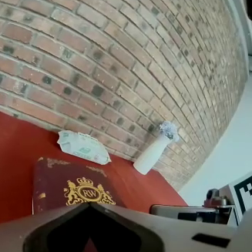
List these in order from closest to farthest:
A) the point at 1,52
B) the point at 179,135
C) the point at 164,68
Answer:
1. the point at 1,52
2. the point at 164,68
3. the point at 179,135

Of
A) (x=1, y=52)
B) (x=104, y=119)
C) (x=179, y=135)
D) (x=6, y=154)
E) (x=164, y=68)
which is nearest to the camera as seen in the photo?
(x=6, y=154)

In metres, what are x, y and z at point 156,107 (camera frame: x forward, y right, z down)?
(0.656, 0.165, -0.099)

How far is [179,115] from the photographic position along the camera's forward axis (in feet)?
2.604

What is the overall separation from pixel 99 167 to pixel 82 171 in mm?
198

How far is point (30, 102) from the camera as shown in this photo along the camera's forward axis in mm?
329

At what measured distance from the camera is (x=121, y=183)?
38.9cm

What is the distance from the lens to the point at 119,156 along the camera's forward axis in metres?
0.642

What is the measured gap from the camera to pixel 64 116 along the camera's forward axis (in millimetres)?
419

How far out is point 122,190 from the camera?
0.354 metres

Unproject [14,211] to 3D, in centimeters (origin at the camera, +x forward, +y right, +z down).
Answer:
(8.7, -15.2, 12.2)

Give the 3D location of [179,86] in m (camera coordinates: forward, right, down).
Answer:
(0.689, 0.315, -0.231)

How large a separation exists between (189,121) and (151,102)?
429 millimetres

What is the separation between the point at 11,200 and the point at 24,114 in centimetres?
35.1

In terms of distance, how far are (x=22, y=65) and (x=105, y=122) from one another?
403 mm

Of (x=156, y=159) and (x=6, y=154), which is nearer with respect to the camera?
(x=6, y=154)

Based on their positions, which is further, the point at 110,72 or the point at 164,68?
the point at 164,68

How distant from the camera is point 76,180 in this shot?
167mm

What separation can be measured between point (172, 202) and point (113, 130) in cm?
48.9

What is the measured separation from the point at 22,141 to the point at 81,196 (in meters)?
0.241

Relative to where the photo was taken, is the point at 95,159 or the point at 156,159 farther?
the point at 156,159

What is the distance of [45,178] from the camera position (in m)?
0.127

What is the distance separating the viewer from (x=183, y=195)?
149.2cm
